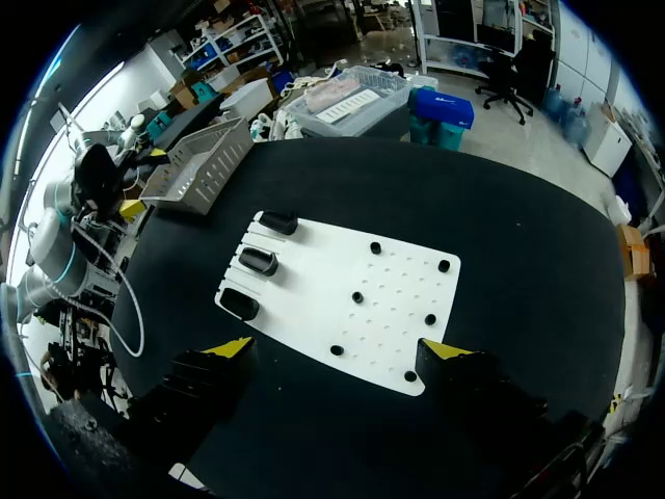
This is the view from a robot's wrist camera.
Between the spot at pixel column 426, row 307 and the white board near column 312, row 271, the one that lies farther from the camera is the white board near column 312, row 271.
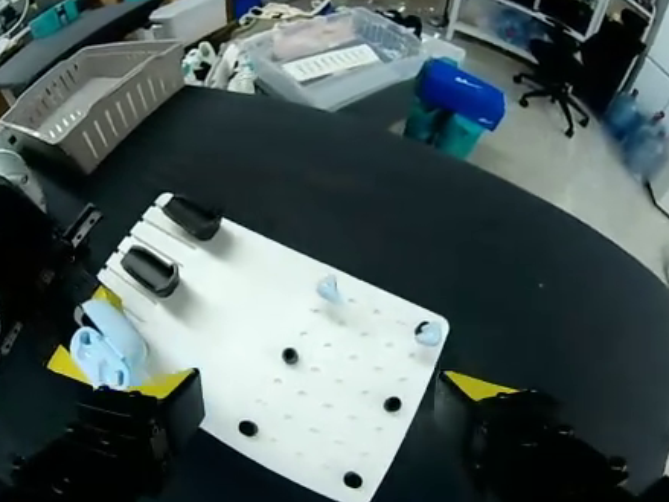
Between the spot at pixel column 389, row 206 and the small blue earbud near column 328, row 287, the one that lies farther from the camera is the spot at pixel column 389, row 206.
